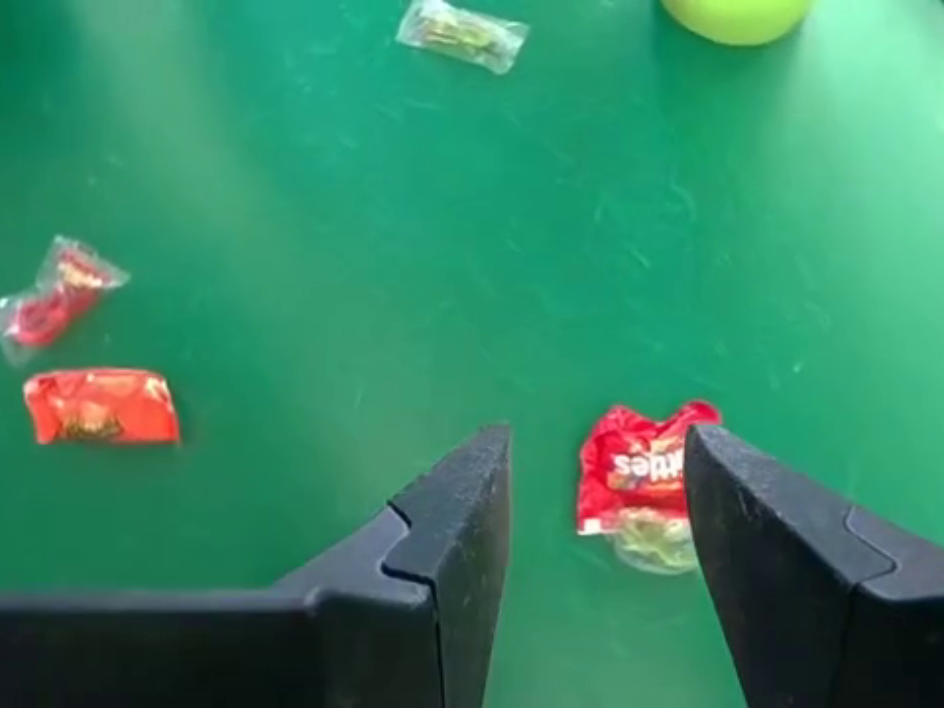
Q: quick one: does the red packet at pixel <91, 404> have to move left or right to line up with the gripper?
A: right
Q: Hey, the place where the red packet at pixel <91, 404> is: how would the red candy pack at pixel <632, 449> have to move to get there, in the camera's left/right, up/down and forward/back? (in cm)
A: 28.0cm to the left, then 2.5cm up, then 1.3cm back
